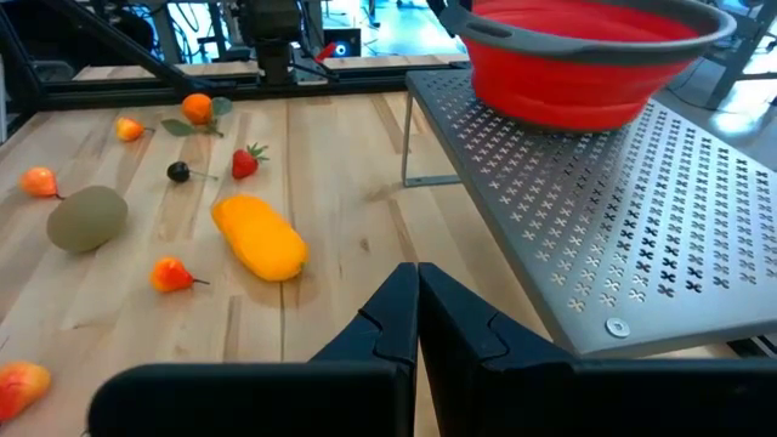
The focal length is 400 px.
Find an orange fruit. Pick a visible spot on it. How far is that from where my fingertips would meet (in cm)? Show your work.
Where the fingertips would meet: pixel (424, 284), depth ≈ 10.9 cm
Orange fruit: pixel (198, 105), depth ≈ 55.8 cm
Forward = object depth - fingertip depth = 55.8 - 10.9 = 44.9 cm
Right of the fingertips ≈ -27.7 cm
Down from the fingertips ≈ -17.8 cm
Total distance = sqrt(forward^2 + right^2 + down^2) = sqrt(44.9^2 + (-27.7)^2 + (-17.8)^2) = 55.7 cm
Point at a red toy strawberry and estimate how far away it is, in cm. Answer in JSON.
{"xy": [247, 158], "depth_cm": 46.9}
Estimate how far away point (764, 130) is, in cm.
253.4
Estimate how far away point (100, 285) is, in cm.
34.9
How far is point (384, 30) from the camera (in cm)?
361.5
